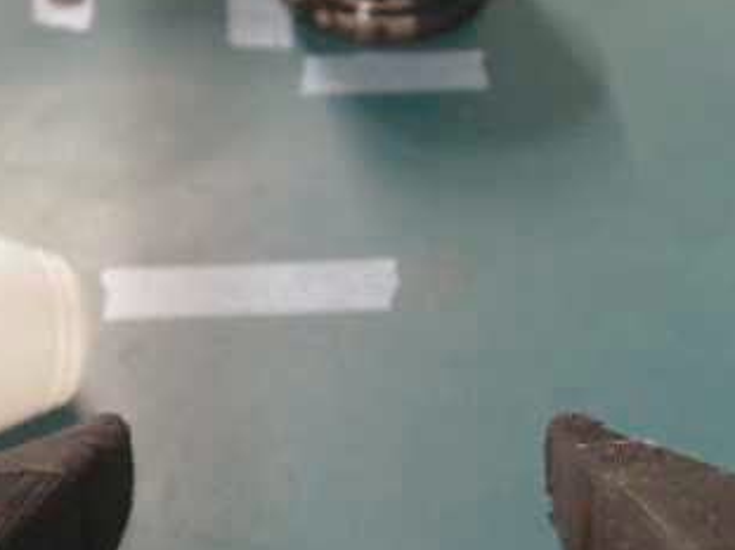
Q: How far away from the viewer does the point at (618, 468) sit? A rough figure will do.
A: About 0.13 meters.
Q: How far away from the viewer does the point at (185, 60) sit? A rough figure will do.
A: About 0.44 meters.
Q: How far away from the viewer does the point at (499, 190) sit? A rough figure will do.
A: About 0.40 meters.
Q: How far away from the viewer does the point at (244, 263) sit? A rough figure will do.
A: About 0.38 meters.
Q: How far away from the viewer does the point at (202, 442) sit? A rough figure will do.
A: About 0.34 meters.
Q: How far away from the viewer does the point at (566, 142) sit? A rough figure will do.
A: About 0.42 meters.
